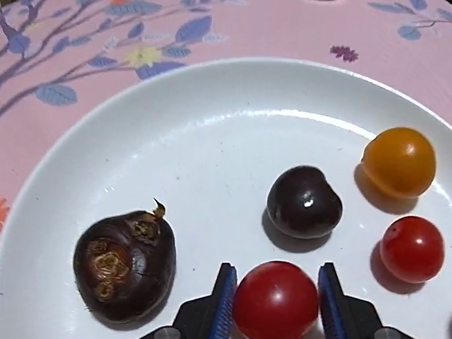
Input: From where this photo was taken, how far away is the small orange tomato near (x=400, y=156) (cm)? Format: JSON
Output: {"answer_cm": 15.5}
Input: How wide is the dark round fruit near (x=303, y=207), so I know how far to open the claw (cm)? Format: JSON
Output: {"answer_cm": 3.0}
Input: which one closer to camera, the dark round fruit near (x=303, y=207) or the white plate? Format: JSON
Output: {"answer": "dark round fruit"}
